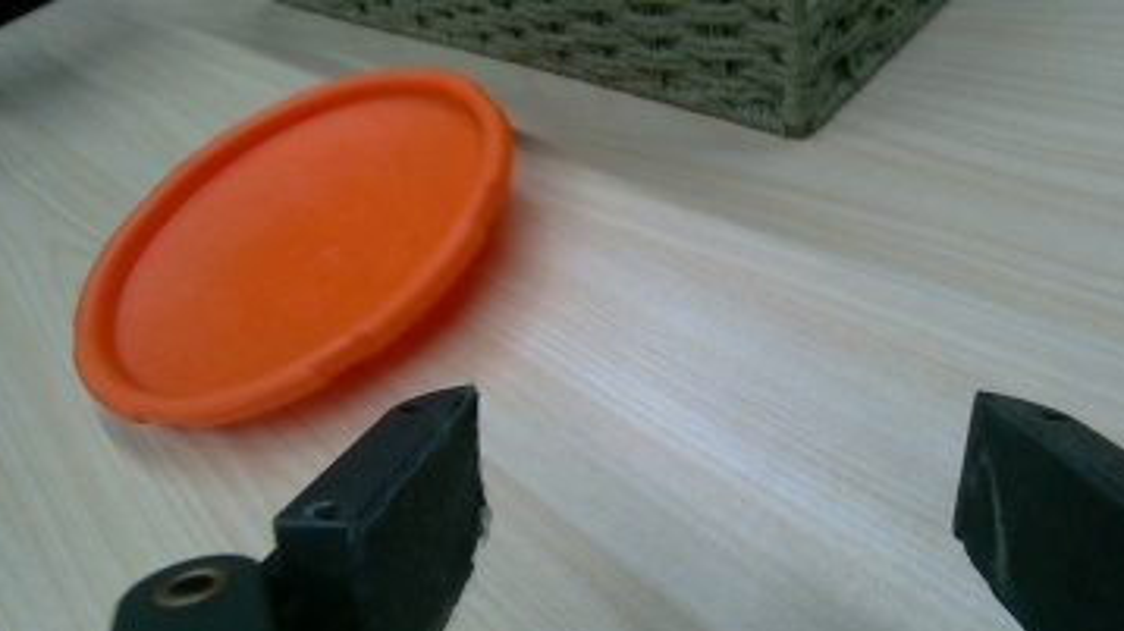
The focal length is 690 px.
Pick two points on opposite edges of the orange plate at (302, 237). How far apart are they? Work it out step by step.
Real size ≈ 14.4 cm
Opposite edges: (82, 380), (501, 115)
Size in pixels = √((501 - 82)² + (380 - 115)²) = 496 px
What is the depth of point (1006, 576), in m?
0.086
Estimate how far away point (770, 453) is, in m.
0.152
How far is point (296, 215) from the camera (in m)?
0.242
